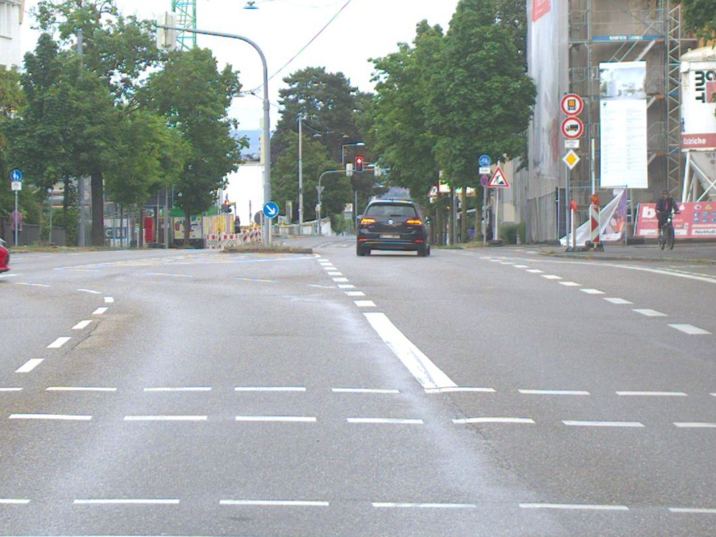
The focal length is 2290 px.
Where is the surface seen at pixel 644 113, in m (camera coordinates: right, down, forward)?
(9.88, -5.29, 79.34)

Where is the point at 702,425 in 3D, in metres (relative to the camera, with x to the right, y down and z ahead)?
(2.20, 1.00, 14.76)

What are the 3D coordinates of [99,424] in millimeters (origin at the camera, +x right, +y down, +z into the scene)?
(-1631, 981, 14415)

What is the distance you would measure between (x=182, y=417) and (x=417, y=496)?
13.1 ft

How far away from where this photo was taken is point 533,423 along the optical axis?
14.6 m

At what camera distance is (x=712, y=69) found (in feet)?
257

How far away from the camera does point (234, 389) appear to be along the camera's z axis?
16515mm

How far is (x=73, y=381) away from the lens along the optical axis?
1765 cm

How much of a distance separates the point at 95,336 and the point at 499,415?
857cm

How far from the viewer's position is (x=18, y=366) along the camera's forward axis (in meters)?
19.1

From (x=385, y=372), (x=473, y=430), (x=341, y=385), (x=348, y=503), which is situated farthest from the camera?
(x=385, y=372)

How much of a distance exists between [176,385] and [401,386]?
170cm

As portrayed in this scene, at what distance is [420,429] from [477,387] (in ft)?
9.27

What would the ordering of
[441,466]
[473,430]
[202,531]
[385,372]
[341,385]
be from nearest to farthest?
[202,531] → [441,466] → [473,430] → [341,385] → [385,372]

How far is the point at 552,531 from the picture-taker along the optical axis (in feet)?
33.1

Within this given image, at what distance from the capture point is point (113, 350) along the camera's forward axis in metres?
20.8

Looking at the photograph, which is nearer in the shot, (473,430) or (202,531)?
(202,531)

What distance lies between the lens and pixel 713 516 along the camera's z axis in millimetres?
10723

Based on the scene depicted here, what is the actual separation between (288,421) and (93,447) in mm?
1796

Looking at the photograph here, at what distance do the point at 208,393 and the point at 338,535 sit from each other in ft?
22.1

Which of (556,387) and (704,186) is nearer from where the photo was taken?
(556,387)

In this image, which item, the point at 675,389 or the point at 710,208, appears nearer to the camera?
the point at 675,389

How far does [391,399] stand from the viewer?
53.1 feet
